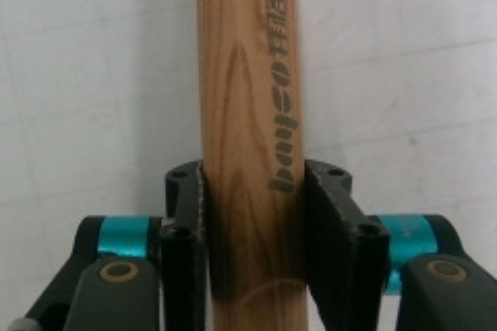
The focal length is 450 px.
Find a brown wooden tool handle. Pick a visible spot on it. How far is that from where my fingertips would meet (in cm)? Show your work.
Where the fingertips would meet: at (242, 207), depth ≈ 11.2 cm
Brown wooden tool handle: at (249, 110), depth ≈ 8.5 cm
Forward = object depth − fingertip depth = 8.5 − 11.2 = -2.7 cm
Right of the fingertips ≈ -0.1 cm
Down from the fingertips ≈ -2.0 cm
Straight-line distance = √(forward² + right² + down²) = √((-2.7)² + (-0.1)² + (-2.0)²) = 3.4 cm
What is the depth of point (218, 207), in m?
0.09
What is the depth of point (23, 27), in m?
0.11
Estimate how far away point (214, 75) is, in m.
0.09
